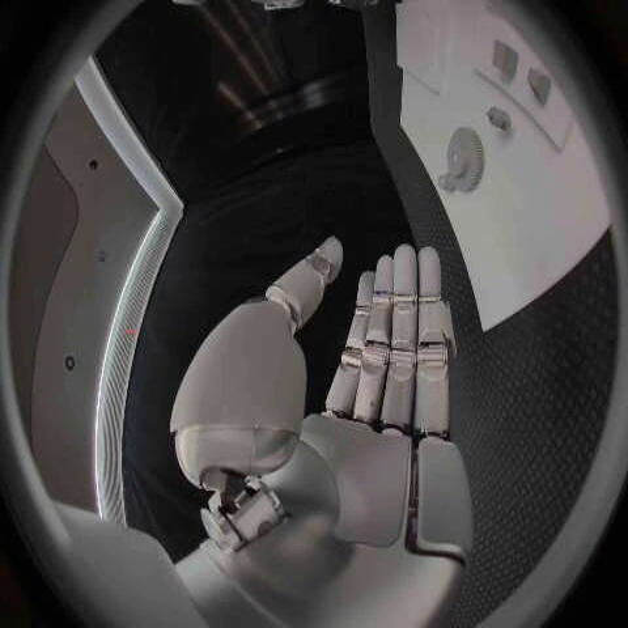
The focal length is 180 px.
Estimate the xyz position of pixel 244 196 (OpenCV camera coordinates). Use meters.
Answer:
(-0.546, -0.715, 1.168)

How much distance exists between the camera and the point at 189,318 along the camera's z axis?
946 mm

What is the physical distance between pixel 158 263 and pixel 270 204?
3.902 feet

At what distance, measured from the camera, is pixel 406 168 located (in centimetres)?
29.8

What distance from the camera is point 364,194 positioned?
84.6 cm

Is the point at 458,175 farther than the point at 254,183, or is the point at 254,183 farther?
the point at 254,183

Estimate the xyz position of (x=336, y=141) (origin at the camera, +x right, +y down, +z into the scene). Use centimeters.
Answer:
(14.8, -101.1, 106.0)

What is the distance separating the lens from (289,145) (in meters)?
1.10

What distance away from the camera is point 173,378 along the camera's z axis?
33.03 inches

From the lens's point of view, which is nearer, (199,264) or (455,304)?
(455,304)

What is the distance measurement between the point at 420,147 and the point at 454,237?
0.15 metres

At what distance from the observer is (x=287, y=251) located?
87.2cm

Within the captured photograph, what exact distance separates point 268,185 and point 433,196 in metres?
1.19

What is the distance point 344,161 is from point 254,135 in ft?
2.28

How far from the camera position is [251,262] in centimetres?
92.7

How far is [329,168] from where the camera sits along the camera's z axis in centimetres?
99.3

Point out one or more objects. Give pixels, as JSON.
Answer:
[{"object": "gear", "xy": [466, 160]}]
